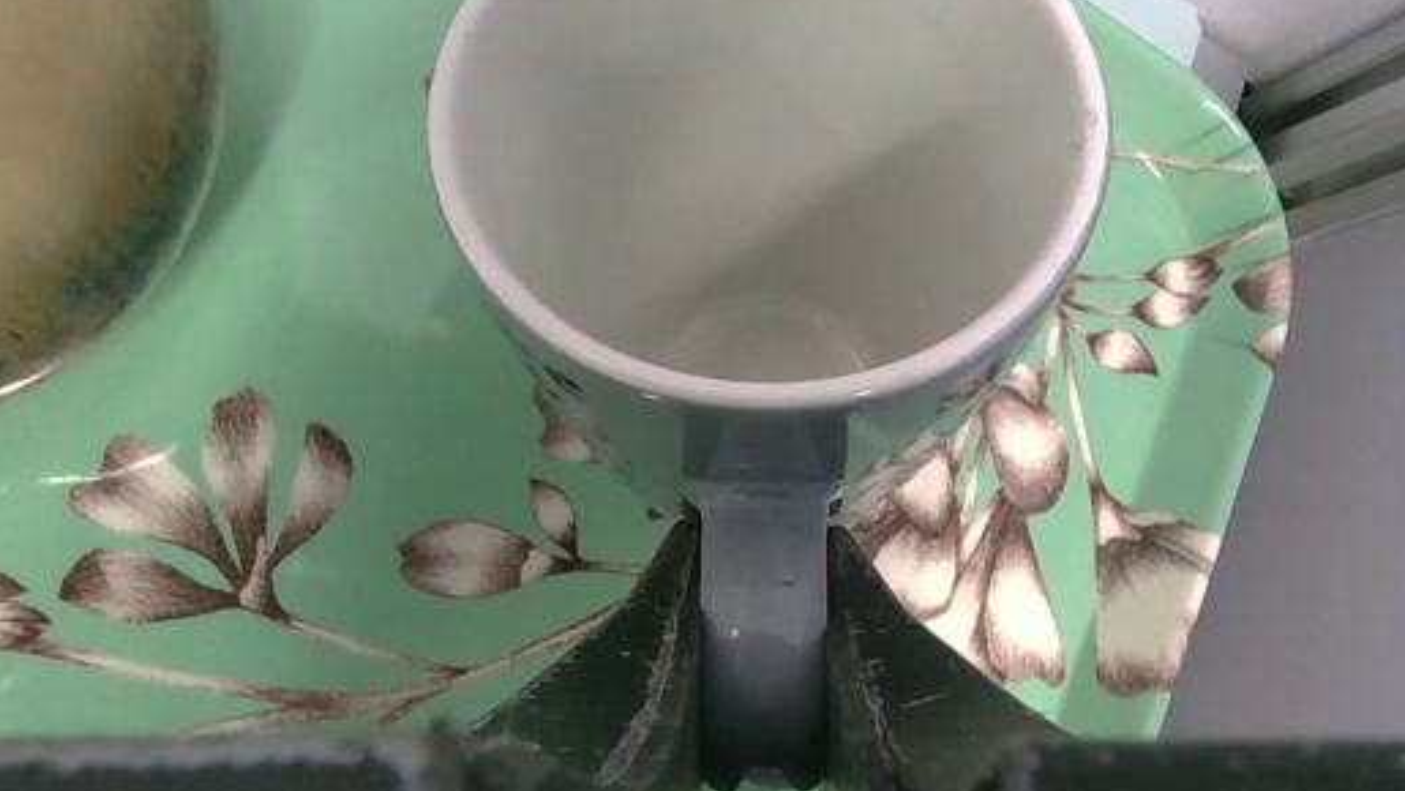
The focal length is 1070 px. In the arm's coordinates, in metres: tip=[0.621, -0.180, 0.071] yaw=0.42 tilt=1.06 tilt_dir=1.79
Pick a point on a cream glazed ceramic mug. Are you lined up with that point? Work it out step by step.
Cream glazed ceramic mug: pixel (770, 115)
Where the gripper would land if it went straight down: (683, 550)
Error right in the picture ≈ -0.003 m
Error up in the picture ≈ 0.056 m
Picture right, in the arm's axes = (cos(yaw), sin(yaw)) = (cos(0.42), sin(0.42)) = (0.913, 0.408)
Picture up, in the arm's axes = (-sin(yaw), cos(yaw)) = (-0.408, 0.913)
Move = error right × picture right + error up × picture up = -0.003 × (0.913, 0.408) + 0.056 × (-0.408, 0.913) = (-0.026, 0.050) m
Target = tip + move = (0.621, -0.180) + (-0.026, 0.050) = (0.595, -0.130) m
Length of the move = √((-0.026)² + 0.050²) = 0.056 m
Lined up (within 0.02 m)? 0.056 ≥ 0.02, so no
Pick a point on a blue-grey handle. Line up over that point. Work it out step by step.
Blue-grey handle: pixel (765, 538)
Where the gripper would land if it went straight down: (683, 550)
Error right in the picture ≈ -0.011 m, after correcting for the viewing angle (in raw pixels, the point is right of the landing spot)
Error up in the picture ≈ 0.000 m
Picture right, in the arm's axes = (cos(yaw), sin(yaw)) = (cos(0.42), sin(0.42)) = (0.913, 0.408)
Picture up, in the arm's axes = (-sin(yaw), cos(yaw)) = (-0.408, 0.913)
Move = error right × picture right + error up × picture up = -0.011 × (0.913, 0.408) + 0.000 × (-0.408, 0.913) = (-0.010, -0.004) m
Target = tip + move = (0.621, -0.180) + (-0.010, -0.004) = (0.611, -0.184) m
Length of the move = √((-0.010)² + (-0.004)²) = 0.011 m
Lined up before moving (within 0.02 m)? 0.011 < 0.02, so yes
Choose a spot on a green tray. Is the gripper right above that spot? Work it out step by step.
Green tray: pixel (290, 505)
Where the gripper would land if it went straight down: (683, 550)
Error right in the picture ≈ -0.065 m
Error up in the picture ≈ 0.007 m
Picture right, in the arm's axes = (cos(yaw), sin(yaw)) = (cos(0.42), sin(0.42)) = (0.913, 0.408)
Picture up, in the arm's axes = (-sin(yaw), cos(yaw)) = (-0.408, 0.913)
Move = error right × picture right + error up × picture up = -0.065 × (0.913, 0.408) + 0.007 × (-0.408, 0.913) = (-0.062, -0.020) m
Target = tip + move = (0.621, -0.180) + (-0.062, -0.020) = (0.559, -0.200) m
Length of the move = √((-0.062)² + (-0.020)²) = 0.065 m
Lined up (within 0.02 m)? 0.065 ≥ 0.02, so no
